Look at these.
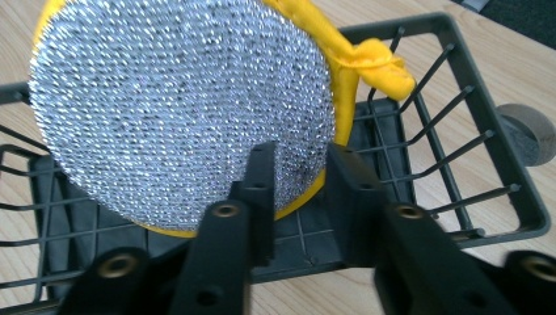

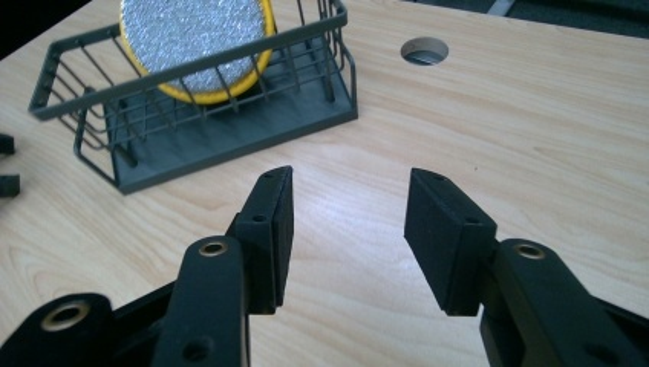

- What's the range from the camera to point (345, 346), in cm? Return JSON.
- {"answer_cm": 21.0}
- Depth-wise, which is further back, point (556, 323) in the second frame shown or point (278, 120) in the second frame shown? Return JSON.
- {"answer": "point (278, 120) in the second frame shown"}
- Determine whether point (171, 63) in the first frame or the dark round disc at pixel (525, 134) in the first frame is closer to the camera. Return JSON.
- {"answer": "point (171, 63) in the first frame"}
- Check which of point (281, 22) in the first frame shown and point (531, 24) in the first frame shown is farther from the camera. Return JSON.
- {"answer": "point (531, 24) in the first frame shown"}
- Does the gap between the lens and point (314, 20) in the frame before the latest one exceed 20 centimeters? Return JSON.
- {"answer": false}
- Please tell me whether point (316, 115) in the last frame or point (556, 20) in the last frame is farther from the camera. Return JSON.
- {"answer": "point (556, 20) in the last frame"}
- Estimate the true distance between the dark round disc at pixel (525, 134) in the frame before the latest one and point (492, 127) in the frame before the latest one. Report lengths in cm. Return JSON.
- {"answer_cm": 16.6}
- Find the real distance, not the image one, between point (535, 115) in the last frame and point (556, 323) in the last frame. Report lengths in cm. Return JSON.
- {"answer_cm": 29.2}
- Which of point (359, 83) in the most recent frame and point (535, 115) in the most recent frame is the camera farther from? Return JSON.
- {"answer": "point (359, 83) in the most recent frame"}
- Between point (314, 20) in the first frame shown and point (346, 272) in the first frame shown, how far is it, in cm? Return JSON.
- {"answer_cm": 15.0}
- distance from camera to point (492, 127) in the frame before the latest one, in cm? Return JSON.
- {"answer_cm": 10.2}
